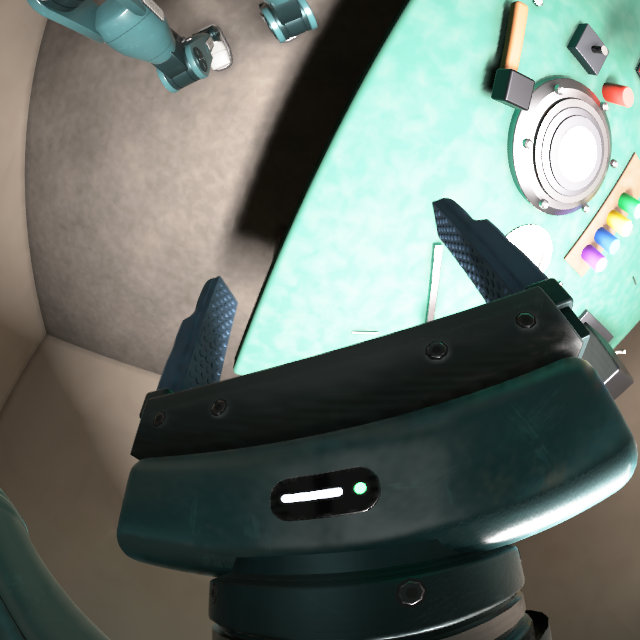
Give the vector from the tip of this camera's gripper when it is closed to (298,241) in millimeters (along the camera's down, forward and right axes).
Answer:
(-114, 414, -44)

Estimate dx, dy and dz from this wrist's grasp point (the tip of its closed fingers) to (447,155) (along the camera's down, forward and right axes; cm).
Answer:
(-25.4, 30.6, 21.9)

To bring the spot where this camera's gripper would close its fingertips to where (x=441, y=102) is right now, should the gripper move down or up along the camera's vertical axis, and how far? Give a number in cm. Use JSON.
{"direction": "up", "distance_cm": 32.4}

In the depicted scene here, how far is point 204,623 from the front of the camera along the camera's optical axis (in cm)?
95.2

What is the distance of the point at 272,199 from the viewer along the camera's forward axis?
4.015 feet

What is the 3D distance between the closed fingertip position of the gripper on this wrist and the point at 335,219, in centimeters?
41.6

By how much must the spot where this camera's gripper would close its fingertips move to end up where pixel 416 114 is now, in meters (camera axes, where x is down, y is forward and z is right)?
(-0.302, 0.260, 0.153)

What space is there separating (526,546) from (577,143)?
295.2 centimetres

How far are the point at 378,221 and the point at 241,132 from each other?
0.837m

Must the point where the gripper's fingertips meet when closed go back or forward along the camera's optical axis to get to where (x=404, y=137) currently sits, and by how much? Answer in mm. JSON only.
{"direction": "forward", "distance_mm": 288}

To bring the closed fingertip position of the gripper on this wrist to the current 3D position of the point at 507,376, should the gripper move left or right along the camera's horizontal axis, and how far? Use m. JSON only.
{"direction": "right", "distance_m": 0.031}

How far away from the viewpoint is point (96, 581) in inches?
33.62

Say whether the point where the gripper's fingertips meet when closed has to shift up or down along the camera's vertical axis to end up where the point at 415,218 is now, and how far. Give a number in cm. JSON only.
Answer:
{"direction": "up", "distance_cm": 15.7}

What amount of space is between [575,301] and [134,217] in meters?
1.749

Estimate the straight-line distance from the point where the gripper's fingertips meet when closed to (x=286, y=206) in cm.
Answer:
119.7

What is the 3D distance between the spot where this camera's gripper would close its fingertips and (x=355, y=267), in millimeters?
468

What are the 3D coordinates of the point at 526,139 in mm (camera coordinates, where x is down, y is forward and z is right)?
(-309, 383, 354)

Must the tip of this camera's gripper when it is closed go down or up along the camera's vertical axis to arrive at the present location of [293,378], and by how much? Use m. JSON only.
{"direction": "down", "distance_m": 0.046}

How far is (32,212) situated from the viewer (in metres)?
1.081

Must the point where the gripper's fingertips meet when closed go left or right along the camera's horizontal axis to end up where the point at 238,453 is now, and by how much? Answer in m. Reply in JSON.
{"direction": "left", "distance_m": 0.020}
